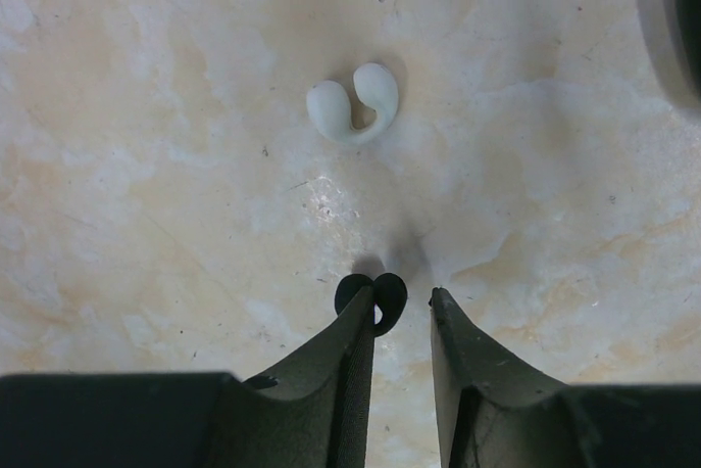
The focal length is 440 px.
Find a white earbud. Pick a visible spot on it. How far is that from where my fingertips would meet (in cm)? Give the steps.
Where the fingertips would meet: at (403, 299), depth ≈ 14.9 cm
White earbud: at (328, 104), depth ≈ 13.1 cm
Forward = object depth − fingertip depth = 13.1 − 14.9 = -1.8 cm
Right of the fingertips ≈ -2.2 cm
Down from the fingertips ≈ -6.0 cm
Distance = √(forward² + right² + down²) = √((-1.8)² + (-2.2)² + (-6.0)²) = 6.6 cm
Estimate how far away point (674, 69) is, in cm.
12.2
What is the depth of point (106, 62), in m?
0.154
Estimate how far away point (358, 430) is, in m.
0.100
